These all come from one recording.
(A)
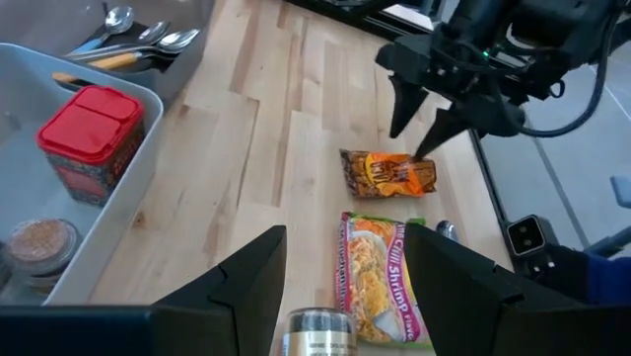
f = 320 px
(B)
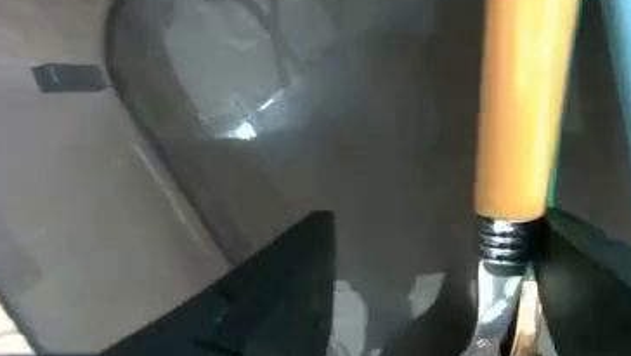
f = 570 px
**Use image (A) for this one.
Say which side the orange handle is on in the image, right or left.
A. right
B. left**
B.

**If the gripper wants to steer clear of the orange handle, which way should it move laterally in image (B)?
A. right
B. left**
B.

